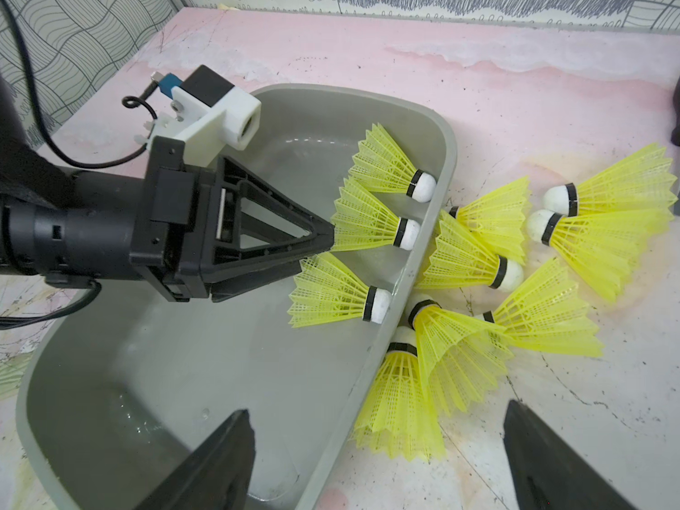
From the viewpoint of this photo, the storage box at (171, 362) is 27.6 cm away.
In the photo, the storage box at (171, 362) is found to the left of the gripper.
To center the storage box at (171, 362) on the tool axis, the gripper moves 18.7 cm left and 11.9 cm down.
